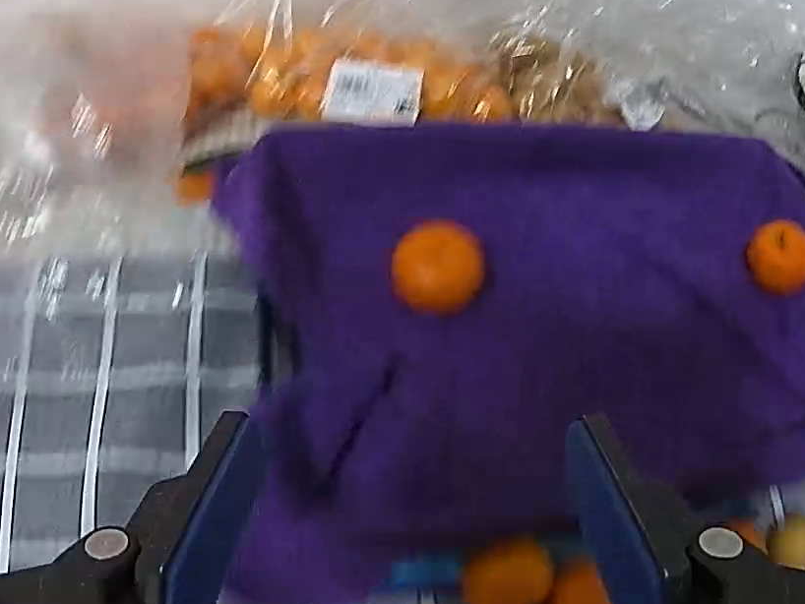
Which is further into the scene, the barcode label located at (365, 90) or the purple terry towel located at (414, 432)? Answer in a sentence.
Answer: Between the barcode label located at (365, 90) and the purple terry towel located at (414, 432), the object deeper in the scene is the barcode label.
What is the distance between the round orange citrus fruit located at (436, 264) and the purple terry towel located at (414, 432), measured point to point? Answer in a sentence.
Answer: From the round orange citrus fruit located at (436, 264) to the purple terry towel located at (414, 432) it is 7.3 cm.
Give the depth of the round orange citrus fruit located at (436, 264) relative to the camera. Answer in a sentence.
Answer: In camera coordinates, the round orange citrus fruit located at (436, 264) has a depth of 26.4 cm.
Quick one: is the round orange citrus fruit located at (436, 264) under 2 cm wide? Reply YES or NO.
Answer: NO.
